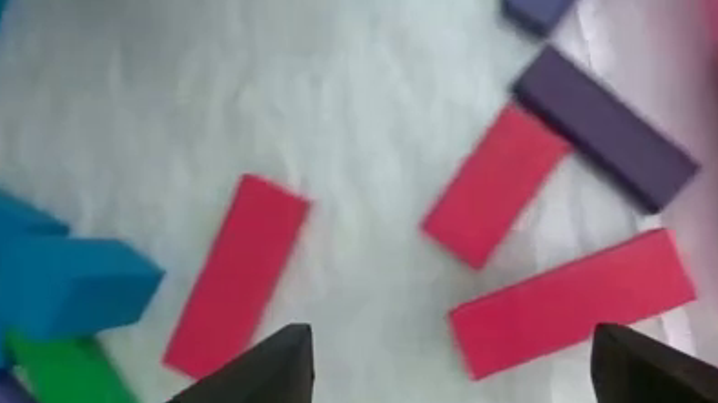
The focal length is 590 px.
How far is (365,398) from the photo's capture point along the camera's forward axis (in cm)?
24.6

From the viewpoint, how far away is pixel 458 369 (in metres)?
0.239

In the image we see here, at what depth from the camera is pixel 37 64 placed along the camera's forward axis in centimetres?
29.9

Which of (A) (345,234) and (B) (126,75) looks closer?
(A) (345,234)

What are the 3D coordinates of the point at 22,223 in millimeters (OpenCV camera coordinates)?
(-143, 10, 262)

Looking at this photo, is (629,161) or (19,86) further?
(19,86)

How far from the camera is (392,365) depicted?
0.804 feet

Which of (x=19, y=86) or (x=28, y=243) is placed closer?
(x=28, y=243)

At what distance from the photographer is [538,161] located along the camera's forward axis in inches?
8.91

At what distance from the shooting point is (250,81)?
0.273 metres

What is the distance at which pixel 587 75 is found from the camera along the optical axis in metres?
0.227

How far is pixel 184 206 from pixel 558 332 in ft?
0.558

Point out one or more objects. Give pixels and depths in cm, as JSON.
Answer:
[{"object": "purple block", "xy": [604, 128], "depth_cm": 22.3}]

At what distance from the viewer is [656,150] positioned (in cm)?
21.8

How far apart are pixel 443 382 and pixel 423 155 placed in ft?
0.311

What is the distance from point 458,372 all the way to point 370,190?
0.085 metres

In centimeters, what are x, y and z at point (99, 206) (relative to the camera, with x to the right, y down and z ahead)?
(-12.0, 0.3, 28.3)

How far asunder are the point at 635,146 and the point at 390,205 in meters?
0.099
